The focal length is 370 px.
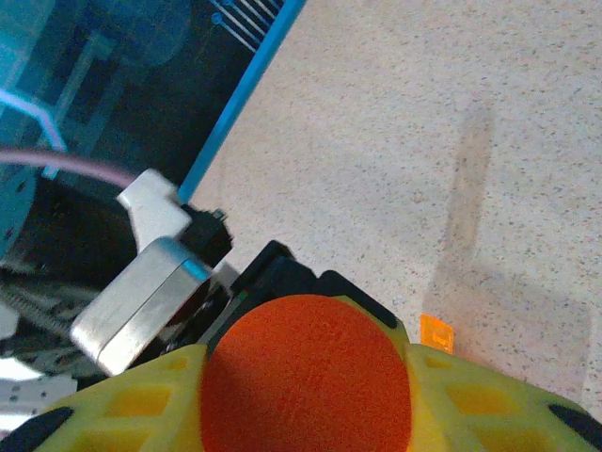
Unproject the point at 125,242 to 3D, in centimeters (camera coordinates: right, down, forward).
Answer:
(-9.8, 0.7, 20.2)

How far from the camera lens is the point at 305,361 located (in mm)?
77

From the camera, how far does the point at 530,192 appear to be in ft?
1.03

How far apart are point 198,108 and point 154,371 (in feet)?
2.32

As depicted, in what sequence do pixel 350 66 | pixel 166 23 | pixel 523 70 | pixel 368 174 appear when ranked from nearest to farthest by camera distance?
pixel 523 70 → pixel 368 174 → pixel 350 66 → pixel 166 23

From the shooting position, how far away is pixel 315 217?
0.47 meters

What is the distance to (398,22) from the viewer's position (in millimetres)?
480

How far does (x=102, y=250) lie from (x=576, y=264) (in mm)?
324

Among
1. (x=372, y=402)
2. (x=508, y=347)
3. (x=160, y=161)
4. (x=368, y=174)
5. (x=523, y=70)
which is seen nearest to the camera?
(x=372, y=402)

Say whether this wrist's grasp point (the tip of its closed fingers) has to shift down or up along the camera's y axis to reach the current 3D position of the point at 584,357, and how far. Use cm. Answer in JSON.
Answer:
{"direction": "down", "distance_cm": 5.6}

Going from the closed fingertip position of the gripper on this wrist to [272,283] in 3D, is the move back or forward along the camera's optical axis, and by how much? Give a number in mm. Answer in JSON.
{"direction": "forward", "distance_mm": 79}

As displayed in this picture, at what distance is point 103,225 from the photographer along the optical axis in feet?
0.63

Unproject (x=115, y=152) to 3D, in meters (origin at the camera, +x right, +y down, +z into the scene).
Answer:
(-0.336, -0.139, 0.657)

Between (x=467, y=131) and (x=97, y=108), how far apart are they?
0.57 meters

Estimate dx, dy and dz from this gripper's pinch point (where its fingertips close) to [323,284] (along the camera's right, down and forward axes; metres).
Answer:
(0.008, -0.010, 0.074)

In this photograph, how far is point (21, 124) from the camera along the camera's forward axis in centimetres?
56.2

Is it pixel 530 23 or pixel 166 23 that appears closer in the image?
pixel 530 23

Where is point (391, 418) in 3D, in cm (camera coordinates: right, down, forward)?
(1.4, 3.0, 5.9)

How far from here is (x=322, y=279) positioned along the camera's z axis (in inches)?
6.64

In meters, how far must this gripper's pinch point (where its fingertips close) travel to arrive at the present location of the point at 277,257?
0.10

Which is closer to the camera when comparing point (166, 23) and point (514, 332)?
point (514, 332)

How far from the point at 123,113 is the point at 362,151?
440mm

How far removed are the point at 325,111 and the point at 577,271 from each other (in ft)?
1.18

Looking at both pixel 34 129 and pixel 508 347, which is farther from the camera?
pixel 34 129

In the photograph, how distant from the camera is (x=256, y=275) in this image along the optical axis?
18.3cm

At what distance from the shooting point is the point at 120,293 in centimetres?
11.0

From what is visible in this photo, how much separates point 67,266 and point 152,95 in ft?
1.84
